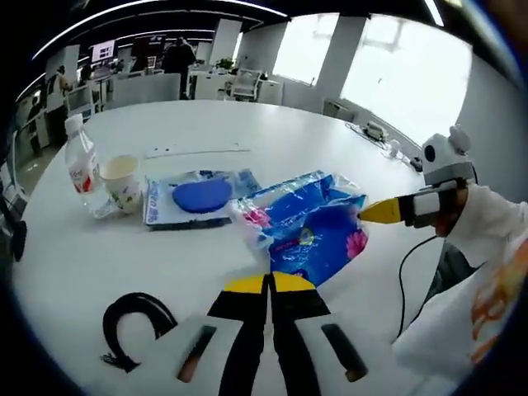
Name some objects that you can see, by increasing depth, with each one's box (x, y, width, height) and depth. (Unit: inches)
blue white plastic packet: [228, 171, 140, 115]; 6.1 in
blue white plastic packet: [144, 169, 118, 61]; 9.4 in
blue oval object: [172, 179, 61, 35]; 11.3 in
green potted plant: [216, 59, 18, 13]; 104.9 in
office chair: [231, 69, 31, 32]; 106.5 in

